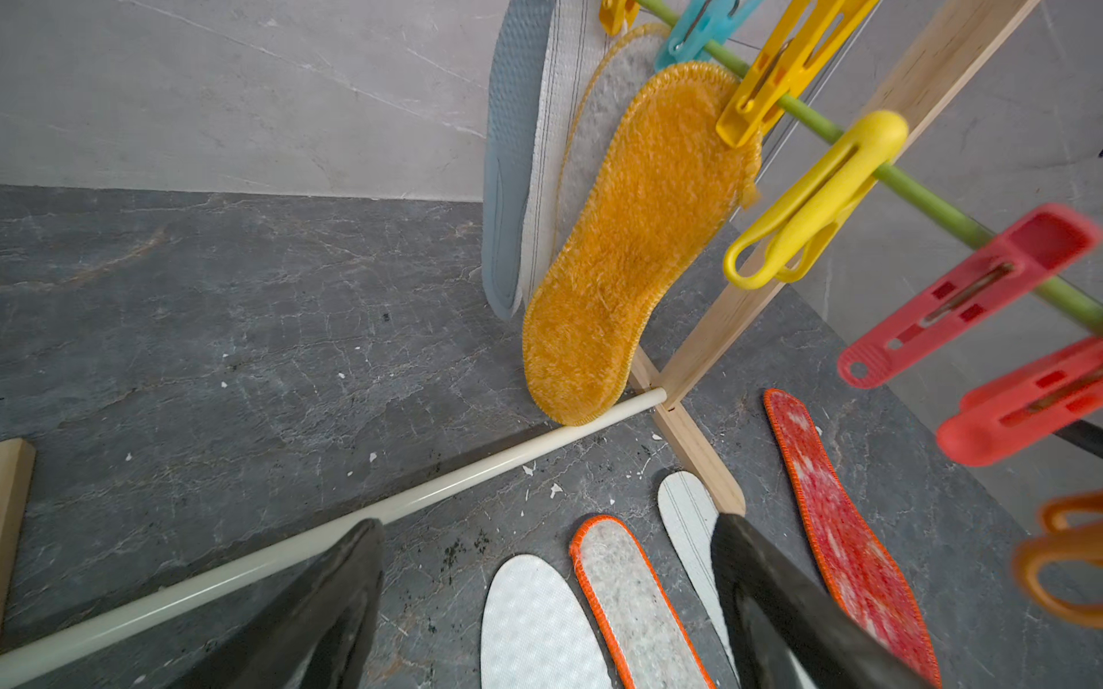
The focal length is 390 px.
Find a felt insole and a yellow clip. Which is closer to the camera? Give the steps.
Felt insole: at (672, 185), depth ≈ 16.0 cm
Yellow clip: at (787, 65), depth ≈ 12.1 cm
Depths: 12.1 < 16.0
Closer: yellow clip
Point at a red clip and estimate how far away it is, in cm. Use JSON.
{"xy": [986, 295], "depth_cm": 9.4}
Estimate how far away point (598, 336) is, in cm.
22.3
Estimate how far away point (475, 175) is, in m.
0.496
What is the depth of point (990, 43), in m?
0.162
